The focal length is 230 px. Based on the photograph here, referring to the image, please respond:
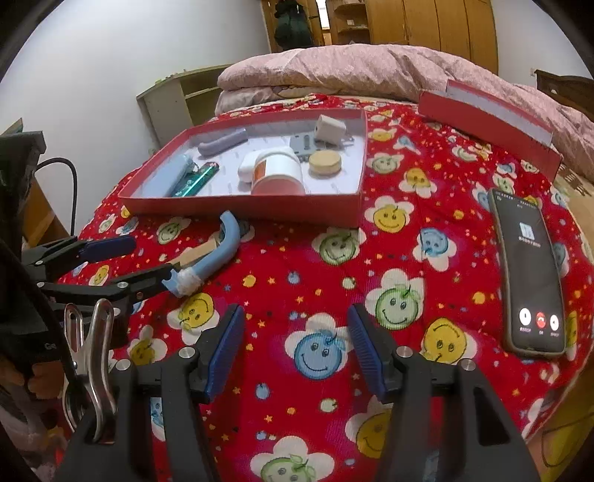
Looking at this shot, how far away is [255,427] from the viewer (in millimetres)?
93

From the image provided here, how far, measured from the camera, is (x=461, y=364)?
6.1 centimetres

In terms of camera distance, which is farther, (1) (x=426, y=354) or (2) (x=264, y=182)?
(2) (x=264, y=182)

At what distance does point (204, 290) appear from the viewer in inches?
6.00

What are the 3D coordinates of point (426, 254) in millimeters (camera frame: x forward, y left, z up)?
(138, -87, -3)

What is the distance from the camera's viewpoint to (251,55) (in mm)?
2050

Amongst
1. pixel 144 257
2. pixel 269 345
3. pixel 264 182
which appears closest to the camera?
pixel 269 345

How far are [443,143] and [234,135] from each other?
27.5 centimetres

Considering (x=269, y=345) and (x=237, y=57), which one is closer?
(x=269, y=345)

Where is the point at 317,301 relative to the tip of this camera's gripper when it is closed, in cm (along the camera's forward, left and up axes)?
(0.7, -1.1, 0.5)

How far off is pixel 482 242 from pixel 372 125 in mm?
223

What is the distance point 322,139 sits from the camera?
0.23 metres

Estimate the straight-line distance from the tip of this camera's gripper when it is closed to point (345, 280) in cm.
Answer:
3.6

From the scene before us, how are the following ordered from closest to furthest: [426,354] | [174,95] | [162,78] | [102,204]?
[426,354], [102,204], [174,95], [162,78]

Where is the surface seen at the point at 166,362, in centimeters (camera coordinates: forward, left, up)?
(6.5, 4.7, -4.1)

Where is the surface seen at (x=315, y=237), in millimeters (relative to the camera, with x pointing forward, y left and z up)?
(167, -13, 9)

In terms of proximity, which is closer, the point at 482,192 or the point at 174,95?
the point at 482,192

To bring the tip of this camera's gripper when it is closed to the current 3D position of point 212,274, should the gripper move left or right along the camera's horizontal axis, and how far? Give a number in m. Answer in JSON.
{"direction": "left", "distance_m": 0.063}

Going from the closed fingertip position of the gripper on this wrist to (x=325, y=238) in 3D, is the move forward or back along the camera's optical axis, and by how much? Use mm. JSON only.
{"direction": "forward", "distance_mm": 36}

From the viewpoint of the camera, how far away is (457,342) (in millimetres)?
94

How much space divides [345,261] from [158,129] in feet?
5.48

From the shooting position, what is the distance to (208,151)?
276 mm

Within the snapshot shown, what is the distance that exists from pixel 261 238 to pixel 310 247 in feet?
0.13

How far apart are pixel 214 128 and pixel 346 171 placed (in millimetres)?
230

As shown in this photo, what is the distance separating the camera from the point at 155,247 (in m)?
0.19

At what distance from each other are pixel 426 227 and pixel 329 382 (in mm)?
127

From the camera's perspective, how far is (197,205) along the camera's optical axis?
18.2 centimetres
